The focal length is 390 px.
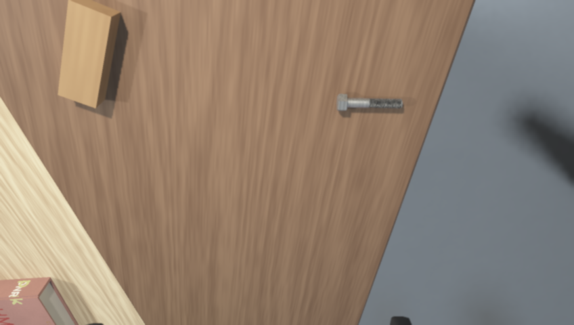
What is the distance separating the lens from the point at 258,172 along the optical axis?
0.711 ft

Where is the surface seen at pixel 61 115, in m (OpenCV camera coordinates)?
(-0.116, -0.024, 0.200)

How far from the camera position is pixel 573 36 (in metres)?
0.951

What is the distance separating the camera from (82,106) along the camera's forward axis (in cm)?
19.7

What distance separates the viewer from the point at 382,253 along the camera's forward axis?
0.248 metres

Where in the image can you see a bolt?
(366, 103)

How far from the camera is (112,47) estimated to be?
17.8 cm

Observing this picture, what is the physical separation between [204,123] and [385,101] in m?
0.092

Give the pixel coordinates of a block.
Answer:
[87, 51]

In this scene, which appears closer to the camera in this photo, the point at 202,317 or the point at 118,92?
the point at 118,92

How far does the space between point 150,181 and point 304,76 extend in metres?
0.107

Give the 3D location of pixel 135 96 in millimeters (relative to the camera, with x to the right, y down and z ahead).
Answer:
(-76, -33, 194)

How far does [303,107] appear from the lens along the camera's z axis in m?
0.196

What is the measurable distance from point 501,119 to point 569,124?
7.60 inches

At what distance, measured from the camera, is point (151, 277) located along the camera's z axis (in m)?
0.262

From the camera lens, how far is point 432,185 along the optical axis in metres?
1.188

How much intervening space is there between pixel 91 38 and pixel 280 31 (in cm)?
8.3

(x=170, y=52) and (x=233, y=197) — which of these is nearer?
(x=170, y=52)

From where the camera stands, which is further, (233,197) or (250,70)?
(233,197)
